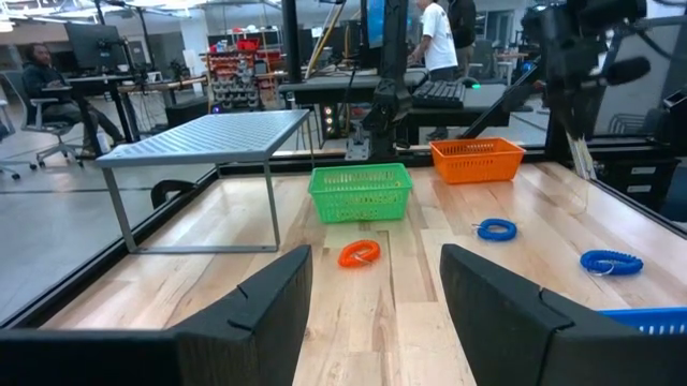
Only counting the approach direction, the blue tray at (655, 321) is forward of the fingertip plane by 9.6 centimetres.
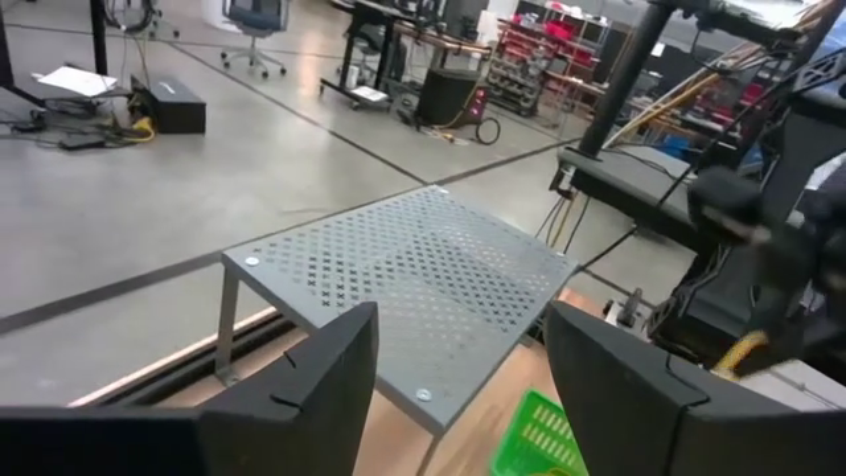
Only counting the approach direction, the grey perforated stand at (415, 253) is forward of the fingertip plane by 28.1 centimetres.
